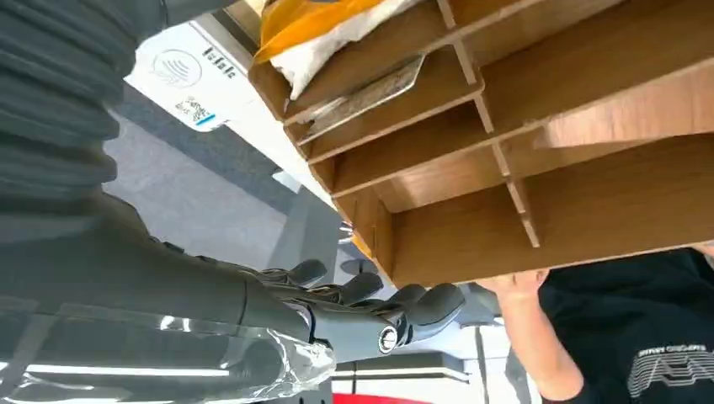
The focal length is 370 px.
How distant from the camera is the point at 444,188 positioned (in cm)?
26.4

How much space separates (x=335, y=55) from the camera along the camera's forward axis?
0.202m

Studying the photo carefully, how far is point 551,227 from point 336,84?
0.154 m

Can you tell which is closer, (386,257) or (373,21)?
(373,21)

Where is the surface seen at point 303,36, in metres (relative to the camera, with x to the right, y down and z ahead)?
(-0.027, -0.083, 0.180)

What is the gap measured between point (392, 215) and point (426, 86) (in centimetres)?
12.7

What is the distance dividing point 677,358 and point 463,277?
645 mm

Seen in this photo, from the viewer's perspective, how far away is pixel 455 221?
258mm

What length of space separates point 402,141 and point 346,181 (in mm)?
41

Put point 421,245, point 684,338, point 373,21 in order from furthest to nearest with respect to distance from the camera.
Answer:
1. point 684,338
2. point 421,245
3. point 373,21

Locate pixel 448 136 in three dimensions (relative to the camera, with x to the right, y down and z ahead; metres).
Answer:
(0.049, -0.037, 0.198)

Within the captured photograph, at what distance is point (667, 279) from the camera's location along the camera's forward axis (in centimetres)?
69.1

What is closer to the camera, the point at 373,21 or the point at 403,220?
the point at 373,21

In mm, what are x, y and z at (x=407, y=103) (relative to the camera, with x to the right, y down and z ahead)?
(25, -51, 186)

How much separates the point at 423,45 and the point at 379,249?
14.2cm

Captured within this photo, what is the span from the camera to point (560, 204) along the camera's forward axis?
0.743 ft

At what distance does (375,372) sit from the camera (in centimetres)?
611.4

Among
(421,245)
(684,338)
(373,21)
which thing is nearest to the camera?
(373,21)

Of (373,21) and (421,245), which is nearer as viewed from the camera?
(373,21)

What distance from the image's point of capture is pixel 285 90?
0.679 ft

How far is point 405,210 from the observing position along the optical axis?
0.287 metres

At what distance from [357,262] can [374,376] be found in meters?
4.245

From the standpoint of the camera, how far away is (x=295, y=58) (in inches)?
7.57
